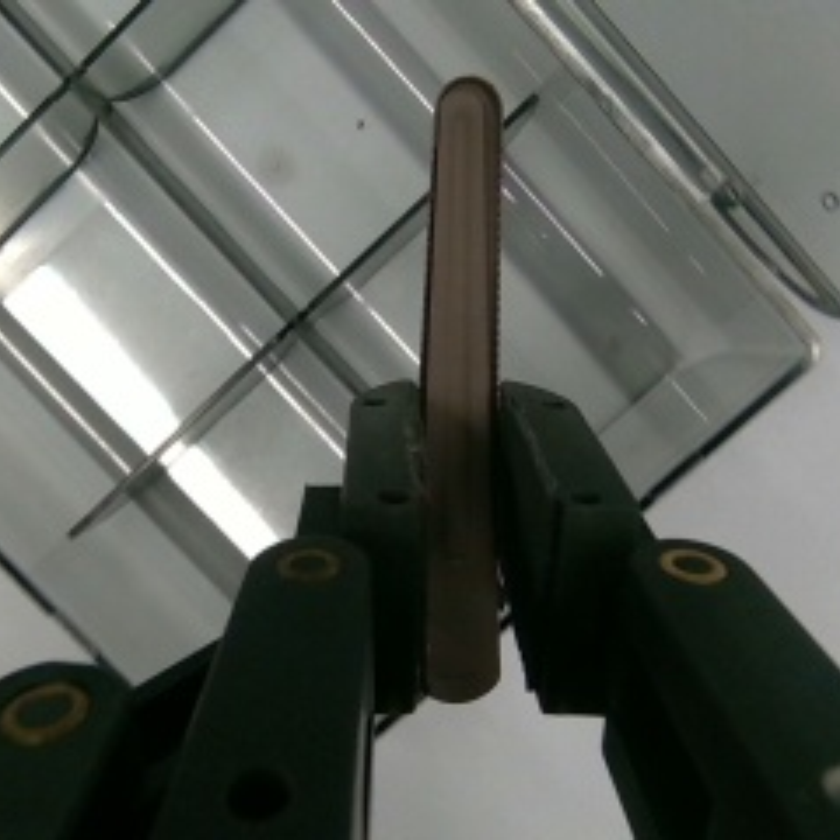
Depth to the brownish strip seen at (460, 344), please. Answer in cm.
9.0
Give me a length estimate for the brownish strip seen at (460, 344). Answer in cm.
7.0
